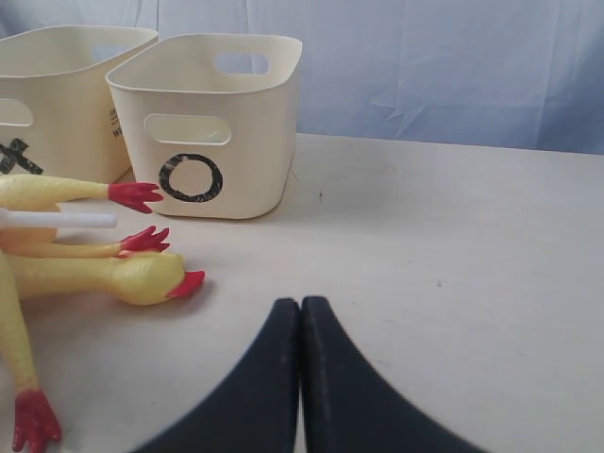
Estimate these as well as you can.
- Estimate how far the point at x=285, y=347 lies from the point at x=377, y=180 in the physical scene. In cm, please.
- That's roughly 49.5 centimetres.
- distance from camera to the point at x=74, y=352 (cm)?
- Approximately 34.5 centimetres.
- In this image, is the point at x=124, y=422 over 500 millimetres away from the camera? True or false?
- false
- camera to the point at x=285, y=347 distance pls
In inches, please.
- It's roughly 3.5 inches from the lens.
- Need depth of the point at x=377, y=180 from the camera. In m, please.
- About 0.571 metres from the camera.
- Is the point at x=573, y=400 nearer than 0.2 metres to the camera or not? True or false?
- false
